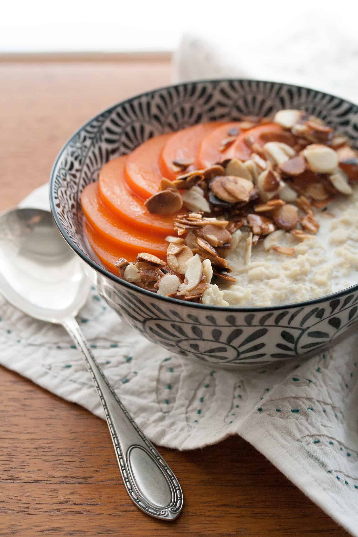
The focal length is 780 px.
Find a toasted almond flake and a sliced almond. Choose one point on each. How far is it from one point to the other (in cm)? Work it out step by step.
Toasted almond flake: pixel (164, 202), depth ≈ 34.9 cm
Sliced almond: pixel (232, 188), depth ≈ 35.6 cm
Gap in the image plane ≈ 3.2 cm
Depth gap = 35.6 − 34.9 = 0.7 cm
Straight-line distance = √(gap in the image plane² + depth gap²) = √(3.2² + 0.7²) = 3.3 cm
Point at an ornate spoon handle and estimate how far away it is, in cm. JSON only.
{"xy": [133, 446], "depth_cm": 32.7}
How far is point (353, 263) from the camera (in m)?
0.337
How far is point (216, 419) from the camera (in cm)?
33.8
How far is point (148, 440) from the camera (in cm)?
33.0
